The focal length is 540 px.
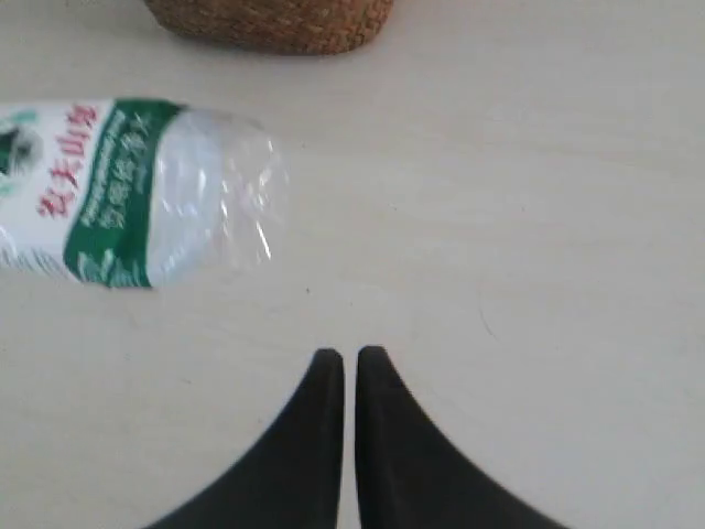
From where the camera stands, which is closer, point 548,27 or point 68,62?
point 548,27

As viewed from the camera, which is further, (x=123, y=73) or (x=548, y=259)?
(x=123, y=73)

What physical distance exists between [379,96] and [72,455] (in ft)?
0.901

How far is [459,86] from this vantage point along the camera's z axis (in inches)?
13.18

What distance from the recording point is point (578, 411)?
0.255 metres

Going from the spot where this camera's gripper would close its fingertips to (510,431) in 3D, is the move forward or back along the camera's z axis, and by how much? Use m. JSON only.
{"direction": "forward", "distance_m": 0.138}

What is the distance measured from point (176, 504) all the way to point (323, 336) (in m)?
0.112

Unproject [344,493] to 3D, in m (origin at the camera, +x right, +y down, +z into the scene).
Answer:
(-0.001, 0.048, 0.104)

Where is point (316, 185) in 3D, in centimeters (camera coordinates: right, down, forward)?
(-2.1, -3.5, 33.1)

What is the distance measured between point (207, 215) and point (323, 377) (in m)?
0.259

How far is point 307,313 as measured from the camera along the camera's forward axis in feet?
0.992

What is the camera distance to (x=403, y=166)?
1.059ft

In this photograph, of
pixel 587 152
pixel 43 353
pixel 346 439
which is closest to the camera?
pixel 346 439

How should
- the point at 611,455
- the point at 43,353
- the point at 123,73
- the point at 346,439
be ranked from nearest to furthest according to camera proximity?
the point at 346,439, the point at 611,455, the point at 43,353, the point at 123,73

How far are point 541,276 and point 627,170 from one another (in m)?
0.075

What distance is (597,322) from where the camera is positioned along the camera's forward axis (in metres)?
0.268

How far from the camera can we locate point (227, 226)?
13.17 inches

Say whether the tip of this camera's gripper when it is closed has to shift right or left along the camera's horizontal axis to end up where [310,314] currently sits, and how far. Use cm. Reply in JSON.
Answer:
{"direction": "left", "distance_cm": 2.2}

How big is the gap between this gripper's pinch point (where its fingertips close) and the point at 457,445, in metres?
0.164

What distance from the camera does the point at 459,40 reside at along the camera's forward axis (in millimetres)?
347

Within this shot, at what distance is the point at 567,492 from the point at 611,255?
4.56 inches

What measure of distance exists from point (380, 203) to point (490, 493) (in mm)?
257

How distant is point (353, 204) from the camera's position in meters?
0.321

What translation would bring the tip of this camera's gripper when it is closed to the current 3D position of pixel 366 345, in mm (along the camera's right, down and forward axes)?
(9, 23, 168)

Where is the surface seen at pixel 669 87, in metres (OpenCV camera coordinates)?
(0.177, -0.086, 0.305)

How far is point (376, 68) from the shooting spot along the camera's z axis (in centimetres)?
35.3

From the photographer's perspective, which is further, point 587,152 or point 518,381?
point 587,152
